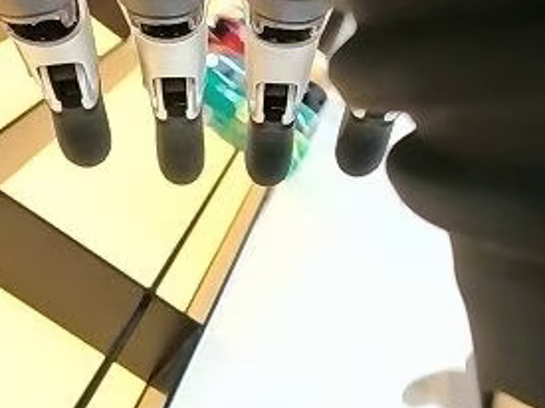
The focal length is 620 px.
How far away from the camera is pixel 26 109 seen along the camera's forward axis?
1.22 metres

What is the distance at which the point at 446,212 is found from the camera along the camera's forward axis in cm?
6.8

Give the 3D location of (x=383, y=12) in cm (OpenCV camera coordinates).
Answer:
(1.0, -1.8, 6.5)

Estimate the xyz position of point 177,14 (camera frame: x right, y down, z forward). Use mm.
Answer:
(-22, -42, 144)

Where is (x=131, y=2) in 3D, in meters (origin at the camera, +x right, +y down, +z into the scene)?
(-0.031, -0.043, 0.138)

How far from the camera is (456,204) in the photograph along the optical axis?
0.217 feet

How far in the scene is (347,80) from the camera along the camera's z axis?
73 millimetres

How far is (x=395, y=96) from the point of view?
2.63 inches

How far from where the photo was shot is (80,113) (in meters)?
0.17

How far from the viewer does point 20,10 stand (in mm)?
114

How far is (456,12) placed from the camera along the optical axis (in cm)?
5.9

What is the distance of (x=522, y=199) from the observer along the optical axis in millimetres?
61
